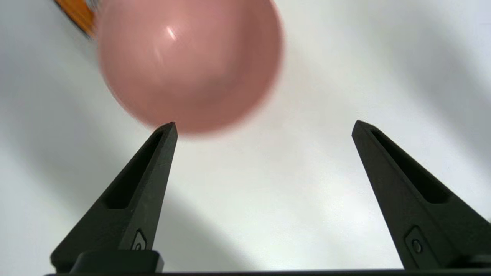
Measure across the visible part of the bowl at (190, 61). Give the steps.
Real size: about 15.4 cm
Opposite edges: (100, 67), (280, 67)
Size in the image = 280 - 100 = 180 px
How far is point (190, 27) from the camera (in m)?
0.254
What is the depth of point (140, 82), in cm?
23.7
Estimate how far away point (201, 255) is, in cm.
28.6
